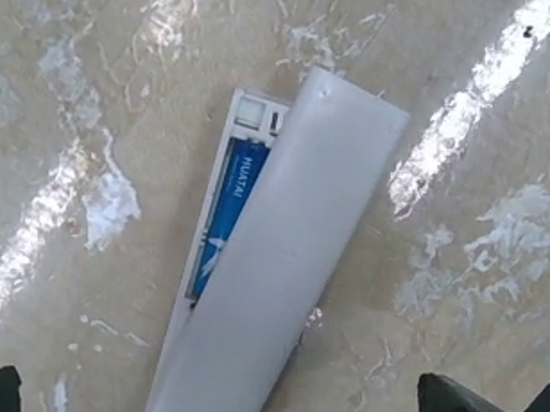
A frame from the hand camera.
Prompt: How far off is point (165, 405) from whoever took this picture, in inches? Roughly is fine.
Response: 7 in

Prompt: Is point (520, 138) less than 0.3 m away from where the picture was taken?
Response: Yes

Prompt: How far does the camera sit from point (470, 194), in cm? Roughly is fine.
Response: 20 cm

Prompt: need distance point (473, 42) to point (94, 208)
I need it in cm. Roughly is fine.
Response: 12 cm

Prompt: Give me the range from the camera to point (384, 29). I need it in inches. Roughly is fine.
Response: 8 in

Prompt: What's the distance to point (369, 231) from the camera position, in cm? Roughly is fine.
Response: 20 cm

